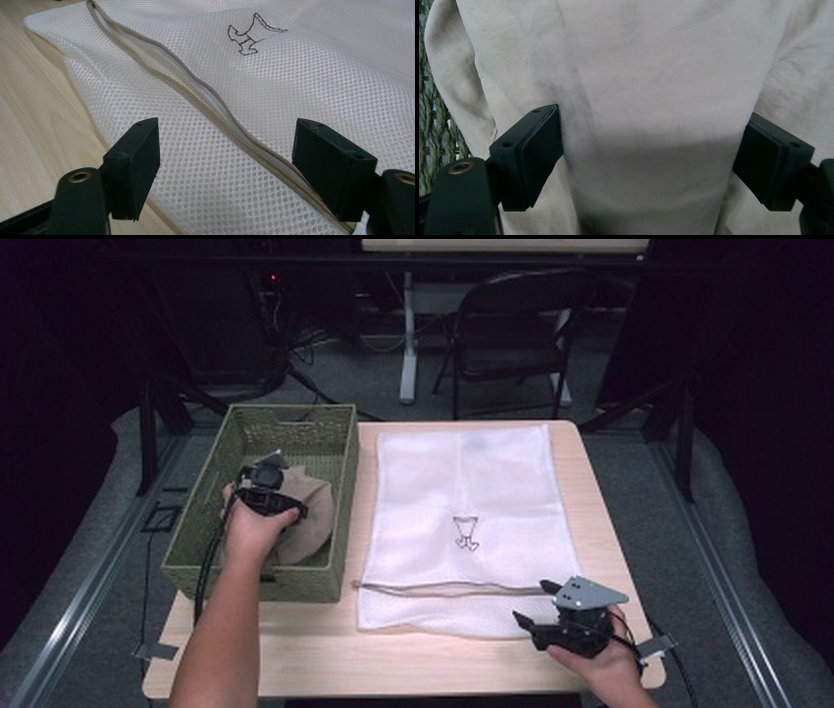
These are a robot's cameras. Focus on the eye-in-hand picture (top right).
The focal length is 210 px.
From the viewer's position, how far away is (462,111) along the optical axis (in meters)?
0.12

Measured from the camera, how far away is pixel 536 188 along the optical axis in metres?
0.08

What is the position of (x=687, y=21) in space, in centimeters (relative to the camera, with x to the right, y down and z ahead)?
(2.5, -3.9, 8.5)

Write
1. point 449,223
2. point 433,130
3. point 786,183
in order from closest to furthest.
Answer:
point 449,223, point 786,183, point 433,130

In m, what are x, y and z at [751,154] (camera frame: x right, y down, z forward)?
(0.049, 0.015, 0.083)

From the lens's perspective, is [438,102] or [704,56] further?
[438,102]

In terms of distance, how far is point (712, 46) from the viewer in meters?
0.09

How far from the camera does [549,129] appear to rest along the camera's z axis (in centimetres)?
8.8

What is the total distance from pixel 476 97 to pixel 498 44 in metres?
0.03

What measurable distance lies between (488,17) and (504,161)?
7.0 centimetres

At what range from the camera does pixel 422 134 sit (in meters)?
0.13

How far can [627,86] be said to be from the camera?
0.09 meters

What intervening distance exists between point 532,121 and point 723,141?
0.256 feet

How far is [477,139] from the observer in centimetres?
11.5

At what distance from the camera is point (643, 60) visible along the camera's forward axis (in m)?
0.09

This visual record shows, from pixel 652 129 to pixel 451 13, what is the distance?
0.10 m

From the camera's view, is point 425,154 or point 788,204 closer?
point 788,204

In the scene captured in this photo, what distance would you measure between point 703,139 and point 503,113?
9.6cm

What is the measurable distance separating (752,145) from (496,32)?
0.398 ft

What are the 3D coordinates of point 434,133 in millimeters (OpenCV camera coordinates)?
(-124, 10, 135)

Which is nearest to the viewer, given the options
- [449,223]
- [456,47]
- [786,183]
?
[449,223]

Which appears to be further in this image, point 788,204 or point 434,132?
point 434,132

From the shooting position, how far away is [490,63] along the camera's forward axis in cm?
10.1
